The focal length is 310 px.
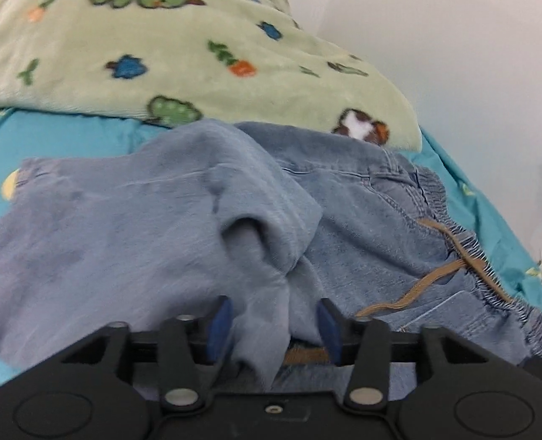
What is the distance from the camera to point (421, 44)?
620mm

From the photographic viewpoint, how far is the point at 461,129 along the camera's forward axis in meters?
0.567

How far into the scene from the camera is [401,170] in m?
0.363

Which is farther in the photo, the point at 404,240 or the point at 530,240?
the point at 530,240

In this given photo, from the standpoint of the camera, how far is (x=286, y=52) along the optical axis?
48.8 centimetres

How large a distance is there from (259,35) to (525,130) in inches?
20.34

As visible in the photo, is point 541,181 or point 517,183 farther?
point 517,183

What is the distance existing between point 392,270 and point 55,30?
21.73 inches

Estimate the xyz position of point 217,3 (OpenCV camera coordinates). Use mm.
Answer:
(-94, -377, 442)

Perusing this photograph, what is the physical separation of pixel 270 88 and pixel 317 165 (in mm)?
149

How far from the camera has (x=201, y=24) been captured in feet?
1.333

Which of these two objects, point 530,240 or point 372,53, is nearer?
point 530,240

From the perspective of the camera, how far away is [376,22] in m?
0.744

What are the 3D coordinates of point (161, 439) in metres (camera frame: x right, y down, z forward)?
(-0.021, 0.041, 0.045)

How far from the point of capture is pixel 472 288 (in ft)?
0.908

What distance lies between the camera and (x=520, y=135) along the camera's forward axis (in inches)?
17.11

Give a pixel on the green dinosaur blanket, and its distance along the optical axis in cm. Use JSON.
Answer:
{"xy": [150, 40], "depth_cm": 37.0}

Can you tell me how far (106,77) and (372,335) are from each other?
0.427 m
